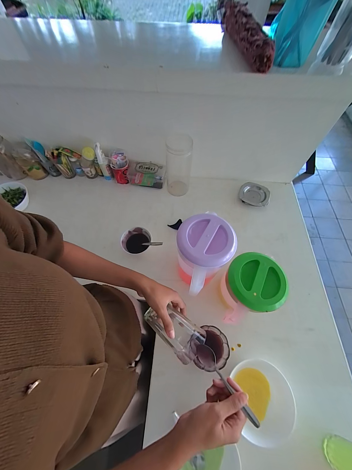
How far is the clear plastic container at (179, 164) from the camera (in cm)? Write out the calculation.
Edge pixels: (179, 133), (178, 196)
Actual size ~ 23.8 cm
Apparent size = sqrt((179 - 178)**2 + (196 - 133)**2) = 63 px
Focal length ~ 180 px
Distance = focal length * actual size / apparent size = 180 * 23.8 / 63 = 68.0 cm
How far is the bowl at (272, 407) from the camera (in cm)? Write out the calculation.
Edge pixels: (256, 359), (274, 447)
Actual size ~ 20.9 cm
Apparent size = sqrt((274 - 256)**2 + (447 - 359)**2) = 90 px
Distance = focal length * actual size / apparent size = 180 * 20.9 / 90 = 41.8 cm
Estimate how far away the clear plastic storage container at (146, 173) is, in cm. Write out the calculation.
Edge pixels: (127, 175), (165, 175)
Actual size ~ 15.6 cm
Apparent size = 165 - 127 = 38 px
Distance = focal length * actual size / apparent size = 180 * 15.6 / 38 = 73.9 cm
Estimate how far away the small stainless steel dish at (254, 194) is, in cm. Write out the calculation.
Edge pixels: (238, 194), (270, 194)
Actual size ~ 12.9 cm
Apparent size = 270 - 238 = 32 px
Distance = focal length * actual size / apparent size = 180 * 12.9 / 32 = 72.6 cm
